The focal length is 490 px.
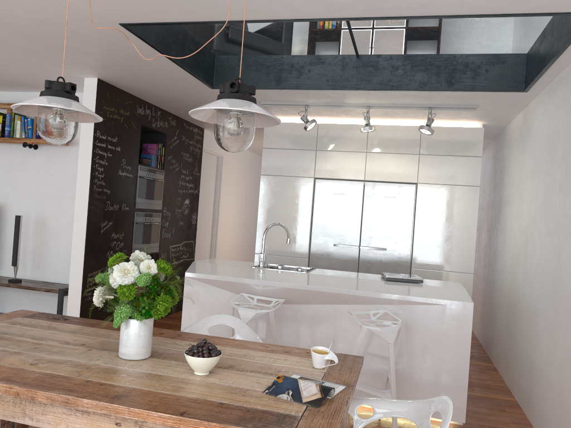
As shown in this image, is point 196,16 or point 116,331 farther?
point 196,16

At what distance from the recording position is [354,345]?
359 cm

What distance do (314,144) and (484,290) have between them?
2718 millimetres

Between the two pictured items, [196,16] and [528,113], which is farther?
[528,113]

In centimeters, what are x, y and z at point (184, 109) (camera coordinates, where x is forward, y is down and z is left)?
(569, -120, 117)

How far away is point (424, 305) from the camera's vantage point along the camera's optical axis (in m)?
3.44

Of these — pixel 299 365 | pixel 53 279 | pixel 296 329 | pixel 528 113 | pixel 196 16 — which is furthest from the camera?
pixel 53 279

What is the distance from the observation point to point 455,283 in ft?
13.6

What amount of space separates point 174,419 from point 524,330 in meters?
3.32

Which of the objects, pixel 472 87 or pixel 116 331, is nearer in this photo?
pixel 116 331

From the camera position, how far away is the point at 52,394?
1.61 metres

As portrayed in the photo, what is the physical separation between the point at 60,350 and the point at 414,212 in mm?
4075

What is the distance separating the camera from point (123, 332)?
2.02 m

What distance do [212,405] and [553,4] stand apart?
2.43m

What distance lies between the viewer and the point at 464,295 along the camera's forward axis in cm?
360

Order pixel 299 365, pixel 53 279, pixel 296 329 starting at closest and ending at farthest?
pixel 299 365
pixel 296 329
pixel 53 279

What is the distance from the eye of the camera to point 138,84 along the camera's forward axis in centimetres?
469

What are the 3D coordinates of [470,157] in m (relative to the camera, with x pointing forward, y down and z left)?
(5.19, -0.59, -1.95)

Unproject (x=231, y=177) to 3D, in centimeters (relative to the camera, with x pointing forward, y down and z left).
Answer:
(813, -60, 89)

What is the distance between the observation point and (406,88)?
417 centimetres

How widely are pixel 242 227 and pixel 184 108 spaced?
11.6 ft

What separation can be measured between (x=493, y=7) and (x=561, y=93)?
1.25 meters

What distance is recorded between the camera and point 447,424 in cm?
174
